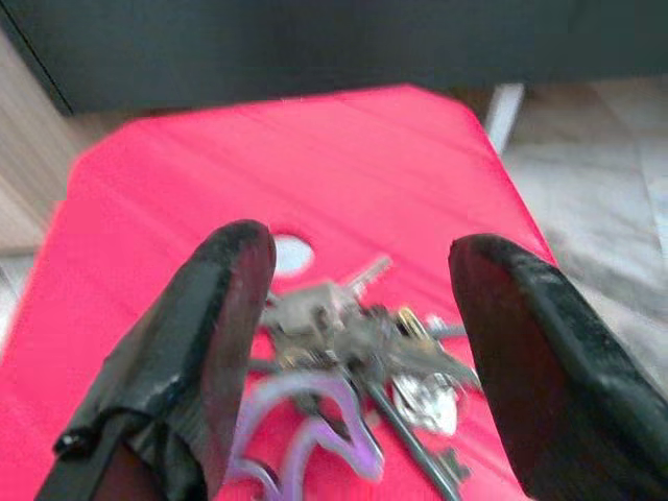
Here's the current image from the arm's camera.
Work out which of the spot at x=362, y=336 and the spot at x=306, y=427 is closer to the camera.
The spot at x=306, y=427.
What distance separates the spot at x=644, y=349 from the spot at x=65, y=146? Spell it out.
Nine hundred thirty-seven millimetres.
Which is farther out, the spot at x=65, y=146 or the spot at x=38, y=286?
The spot at x=65, y=146.
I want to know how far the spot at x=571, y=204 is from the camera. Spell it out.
Seven hundred ninety-two millimetres.
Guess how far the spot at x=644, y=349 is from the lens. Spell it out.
Six hundred fifteen millimetres.
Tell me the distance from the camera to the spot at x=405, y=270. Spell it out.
One hundred ninety millimetres.
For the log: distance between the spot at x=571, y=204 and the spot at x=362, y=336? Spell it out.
Seven hundred eighty-five millimetres.
